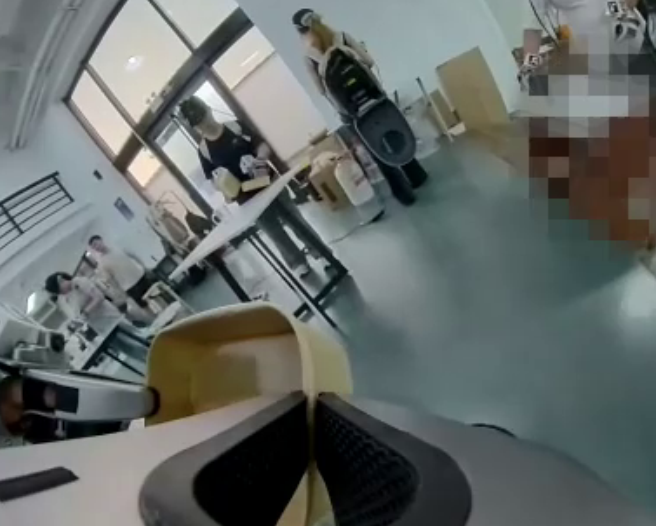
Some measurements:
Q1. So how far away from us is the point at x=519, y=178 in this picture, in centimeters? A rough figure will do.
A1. It's 140 cm away.

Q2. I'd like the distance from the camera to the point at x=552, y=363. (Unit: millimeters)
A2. 648 mm.

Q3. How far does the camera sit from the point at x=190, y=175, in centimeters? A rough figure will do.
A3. 386 cm.

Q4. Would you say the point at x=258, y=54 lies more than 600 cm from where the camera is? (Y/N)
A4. N.

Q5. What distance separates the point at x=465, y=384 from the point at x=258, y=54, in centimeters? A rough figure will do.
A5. Around 404 cm, point to point.

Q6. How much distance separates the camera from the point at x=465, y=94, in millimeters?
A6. 2649 mm from the camera.

